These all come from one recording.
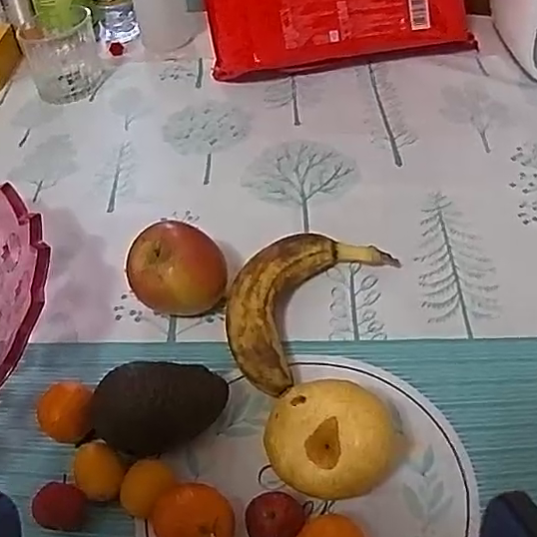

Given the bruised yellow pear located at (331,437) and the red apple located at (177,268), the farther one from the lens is the red apple.
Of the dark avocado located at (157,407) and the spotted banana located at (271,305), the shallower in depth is the dark avocado.
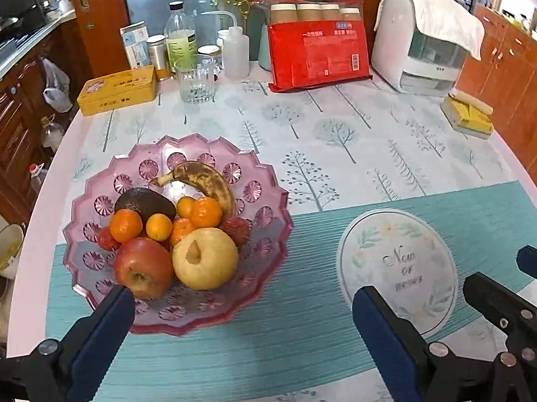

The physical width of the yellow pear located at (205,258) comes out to 7.0 centimetres.
